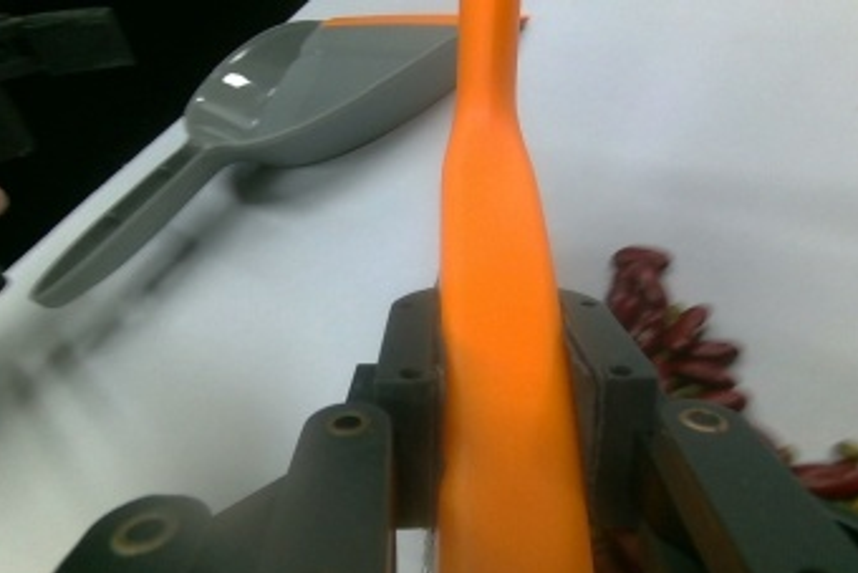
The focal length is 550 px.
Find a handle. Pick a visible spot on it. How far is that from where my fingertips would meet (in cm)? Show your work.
Where the fingertips would meet: at (488, 343), depth: about 11.2 cm
Handle: at (145, 210), depth: about 25.0 cm
Forward = object depth - fingertip depth = 25.0 - 11.2 = 13.8 cm
Right of the fingertips: about -14.7 cm
Down from the fingertips: about -5.1 cm
Distance = sqrt(forward^2 + right^2 + down^2) = sqrt(13.8^2 + (-14.7)^2 + (-5.1)^2) = 20.8 cm
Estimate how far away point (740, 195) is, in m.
0.16
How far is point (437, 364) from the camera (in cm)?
8.4
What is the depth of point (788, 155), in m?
0.16
